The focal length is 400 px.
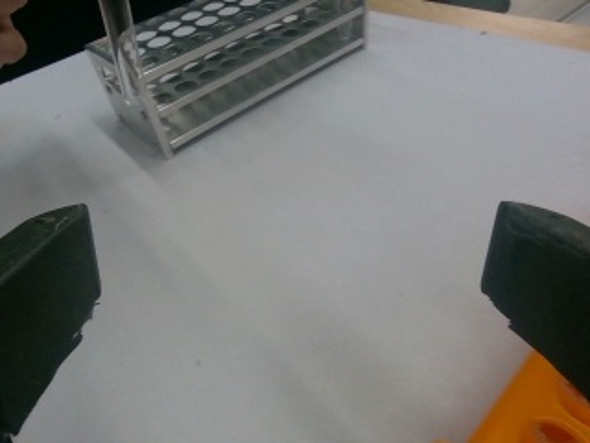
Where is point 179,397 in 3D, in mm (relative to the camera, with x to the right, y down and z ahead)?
(-55, 84, 188)

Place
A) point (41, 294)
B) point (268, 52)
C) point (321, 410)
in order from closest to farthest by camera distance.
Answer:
1. point (41, 294)
2. point (321, 410)
3. point (268, 52)

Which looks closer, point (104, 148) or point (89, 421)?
point (89, 421)

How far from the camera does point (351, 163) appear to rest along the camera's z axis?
11.65 inches

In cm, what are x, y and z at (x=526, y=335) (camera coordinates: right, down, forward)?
(4.5, 2.2, 8.2)

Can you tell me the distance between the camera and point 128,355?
20.5 centimetres

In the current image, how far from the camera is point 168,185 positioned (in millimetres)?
299

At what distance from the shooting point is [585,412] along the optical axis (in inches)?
5.06

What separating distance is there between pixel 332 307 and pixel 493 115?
0.685ft

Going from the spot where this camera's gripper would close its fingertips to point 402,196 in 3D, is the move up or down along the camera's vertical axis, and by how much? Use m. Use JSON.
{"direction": "up", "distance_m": 0.023}

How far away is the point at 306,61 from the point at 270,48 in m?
0.05

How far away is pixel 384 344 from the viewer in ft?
0.65

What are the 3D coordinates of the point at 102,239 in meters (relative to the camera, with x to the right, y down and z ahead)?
(-0.133, 0.012, 0.267)

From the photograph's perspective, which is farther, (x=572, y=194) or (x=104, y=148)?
(x=104, y=148)

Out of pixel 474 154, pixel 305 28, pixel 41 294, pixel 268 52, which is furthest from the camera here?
pixel 305 28

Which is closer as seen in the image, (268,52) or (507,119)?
(507,119)

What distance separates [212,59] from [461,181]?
0.21 metres

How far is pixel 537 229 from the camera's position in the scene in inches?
3.03

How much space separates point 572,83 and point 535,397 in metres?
0.30

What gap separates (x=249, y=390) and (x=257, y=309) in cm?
4.4

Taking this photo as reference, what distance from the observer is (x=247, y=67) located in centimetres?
33.0

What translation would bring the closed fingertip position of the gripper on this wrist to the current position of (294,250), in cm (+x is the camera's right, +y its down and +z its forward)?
(0.0, 1.1, 13.2)

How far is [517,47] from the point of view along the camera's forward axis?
388mm

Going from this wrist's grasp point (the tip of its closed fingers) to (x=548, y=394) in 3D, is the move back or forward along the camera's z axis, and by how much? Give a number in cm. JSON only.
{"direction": "forward", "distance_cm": 1.8}

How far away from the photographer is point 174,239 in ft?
0.85

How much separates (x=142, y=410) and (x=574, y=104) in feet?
1.17

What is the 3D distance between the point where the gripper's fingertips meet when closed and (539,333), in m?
0.06
